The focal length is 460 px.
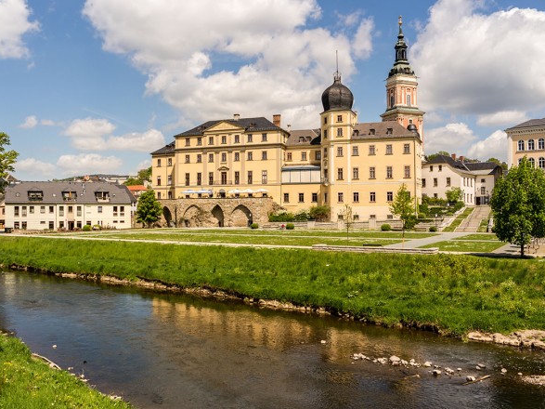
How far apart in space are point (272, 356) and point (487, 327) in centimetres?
1032

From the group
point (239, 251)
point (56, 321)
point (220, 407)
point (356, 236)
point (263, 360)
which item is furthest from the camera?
point (356, 236)

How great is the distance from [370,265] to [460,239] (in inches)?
717

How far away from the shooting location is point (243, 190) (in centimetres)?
7611

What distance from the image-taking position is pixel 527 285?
25440 millimetres

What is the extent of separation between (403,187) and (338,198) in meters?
25.6

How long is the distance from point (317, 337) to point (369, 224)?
139ft

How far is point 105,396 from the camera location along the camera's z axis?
42.8 feet

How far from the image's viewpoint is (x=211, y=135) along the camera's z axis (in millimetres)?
79074

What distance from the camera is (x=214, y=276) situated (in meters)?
32.8

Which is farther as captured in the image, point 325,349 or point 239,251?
point 239,251

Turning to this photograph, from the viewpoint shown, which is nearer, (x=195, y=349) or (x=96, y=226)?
(x=195, y=349)

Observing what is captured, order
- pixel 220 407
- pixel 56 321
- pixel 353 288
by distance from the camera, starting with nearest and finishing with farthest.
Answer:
pixel 220 407 → pixel 56 321 → pixel 353 288

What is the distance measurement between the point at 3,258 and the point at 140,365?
36.0 meters

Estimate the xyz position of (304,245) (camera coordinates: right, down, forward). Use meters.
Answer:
(2.85, 3.65, 41.13)

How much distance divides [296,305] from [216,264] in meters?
10.7

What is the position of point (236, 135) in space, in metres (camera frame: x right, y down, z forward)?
(-6.14, -11.67, 77.92)

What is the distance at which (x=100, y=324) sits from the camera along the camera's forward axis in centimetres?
2314

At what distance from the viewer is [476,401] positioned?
48.3 ft

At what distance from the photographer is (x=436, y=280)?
27794 millimetres

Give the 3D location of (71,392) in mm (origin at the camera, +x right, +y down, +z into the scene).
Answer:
(-5527, 5182, 12507)

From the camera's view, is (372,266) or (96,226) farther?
(96,226)

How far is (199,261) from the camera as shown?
3756 cm
